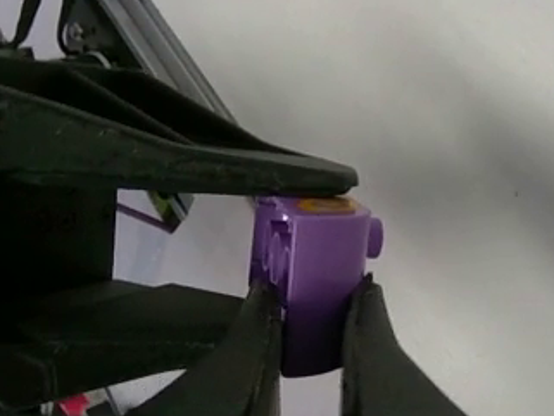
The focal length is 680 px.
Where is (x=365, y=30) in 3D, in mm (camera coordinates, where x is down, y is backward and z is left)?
(-89, -338, -45)

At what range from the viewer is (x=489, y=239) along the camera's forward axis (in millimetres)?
306

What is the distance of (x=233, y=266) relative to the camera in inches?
20.22

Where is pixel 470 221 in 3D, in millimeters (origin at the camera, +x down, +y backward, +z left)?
(7, -313, -92)

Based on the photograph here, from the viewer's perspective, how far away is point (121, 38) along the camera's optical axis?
56.2 cm

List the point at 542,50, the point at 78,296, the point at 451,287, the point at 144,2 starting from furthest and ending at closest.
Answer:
the point at 144,2 → the point at 451,287 → the point at 542,50 → the point at 78,296

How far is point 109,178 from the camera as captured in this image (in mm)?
143

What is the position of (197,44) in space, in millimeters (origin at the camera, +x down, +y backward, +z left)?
(-112, -474, 53)

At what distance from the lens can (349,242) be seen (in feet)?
0.451

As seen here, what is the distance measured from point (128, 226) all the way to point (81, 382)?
529mm

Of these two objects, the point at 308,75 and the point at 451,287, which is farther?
the point at 308,75

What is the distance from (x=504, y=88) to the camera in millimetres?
278

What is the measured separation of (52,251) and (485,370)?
229 mm

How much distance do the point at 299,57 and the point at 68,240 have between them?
229mm

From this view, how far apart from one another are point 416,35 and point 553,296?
0.134 metres

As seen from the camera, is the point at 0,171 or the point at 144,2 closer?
the point at 0,171

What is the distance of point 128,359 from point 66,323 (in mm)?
17

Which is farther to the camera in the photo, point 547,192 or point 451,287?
point 451,287

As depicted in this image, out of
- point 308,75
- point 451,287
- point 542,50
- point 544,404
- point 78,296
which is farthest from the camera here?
point 308,75

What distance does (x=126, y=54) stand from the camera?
0.558m

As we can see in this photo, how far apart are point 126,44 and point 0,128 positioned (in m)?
0.441

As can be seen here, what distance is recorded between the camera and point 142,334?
0.504ft

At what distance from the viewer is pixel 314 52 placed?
1.227ft
